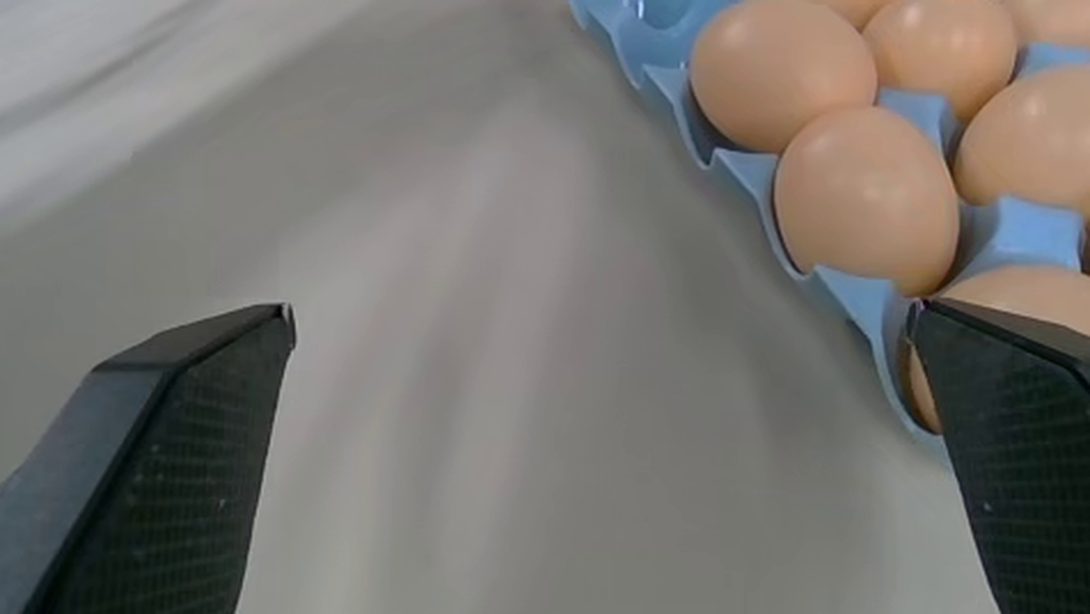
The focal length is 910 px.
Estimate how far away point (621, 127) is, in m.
0.298
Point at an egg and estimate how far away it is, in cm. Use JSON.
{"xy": [864, 202], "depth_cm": 20.7}
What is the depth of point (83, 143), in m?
0.329
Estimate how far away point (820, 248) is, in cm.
20.9
